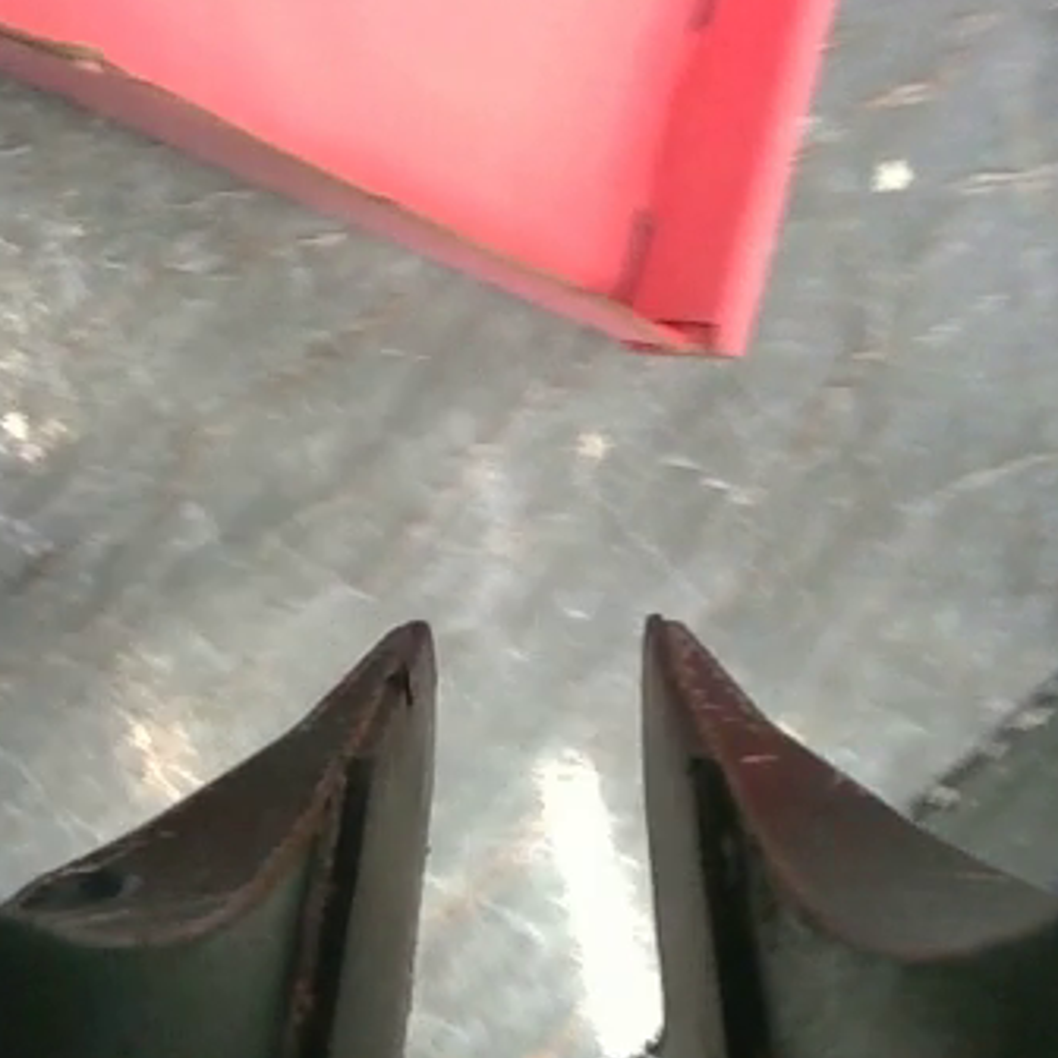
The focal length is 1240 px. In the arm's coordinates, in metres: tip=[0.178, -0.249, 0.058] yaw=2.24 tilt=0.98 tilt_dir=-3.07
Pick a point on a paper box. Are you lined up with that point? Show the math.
Paper box: pixel (316, 23)
Where the gripper would land if lowered vertically: (328, 599)
Gap right in the image ≈ -0.003 m
Gap up in the image ≈ 0.082 m
Image right, in the arm's axes = (cos(yaw), sin(yaw)) = (cos(2.24), sin(2.24)) = (-0.620, 0.784)
Image up, in the arm's axes = (-sin(yaw), cos(yaw)) = (-0.784, -0.620)
Move = gap right * image right + gap up * image up = -0.003 * (-0.620, 0.784) + 0.082 * (-0.784, -0.620) = (-0.062, -0.053) m
Goal = tip + move = (0.178, -0.249) + (-0.062, -0.053) = (0.116, -0.302) m
Length of the move = sqrt((-0.062)^2 + (-0.053)^2) = 0.082 m
Lined up (within 0.02 m)? 0.082 >= 0.02, so no
